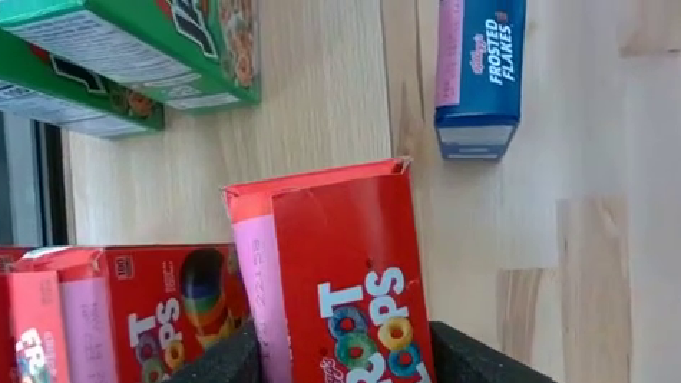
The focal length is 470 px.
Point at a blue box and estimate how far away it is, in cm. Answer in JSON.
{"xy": [482, 20], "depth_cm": 22.6}
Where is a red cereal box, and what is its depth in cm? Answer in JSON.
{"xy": [323, 224], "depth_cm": 9.1}
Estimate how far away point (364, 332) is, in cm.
9.1
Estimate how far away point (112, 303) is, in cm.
13.3
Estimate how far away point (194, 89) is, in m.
0.209
